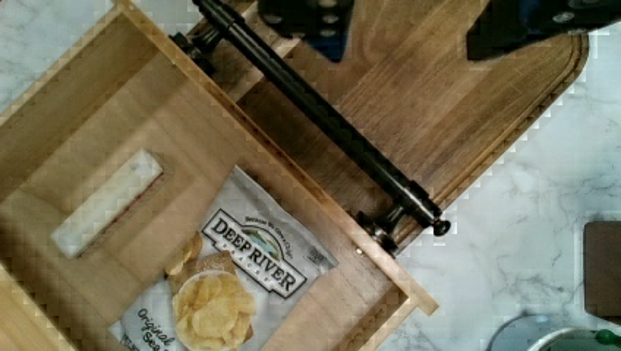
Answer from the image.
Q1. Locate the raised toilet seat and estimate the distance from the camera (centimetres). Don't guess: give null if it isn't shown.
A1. null

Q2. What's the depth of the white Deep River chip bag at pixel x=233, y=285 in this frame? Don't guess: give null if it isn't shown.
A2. 39.1 cm

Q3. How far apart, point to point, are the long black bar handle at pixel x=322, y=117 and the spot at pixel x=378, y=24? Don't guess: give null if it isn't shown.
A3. 14.3 cm

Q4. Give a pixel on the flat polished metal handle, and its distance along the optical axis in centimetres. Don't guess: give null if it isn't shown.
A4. null

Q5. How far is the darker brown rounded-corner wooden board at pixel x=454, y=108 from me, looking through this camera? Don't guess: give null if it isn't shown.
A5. 45.0 cm

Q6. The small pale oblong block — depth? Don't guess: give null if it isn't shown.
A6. 40.8 cm

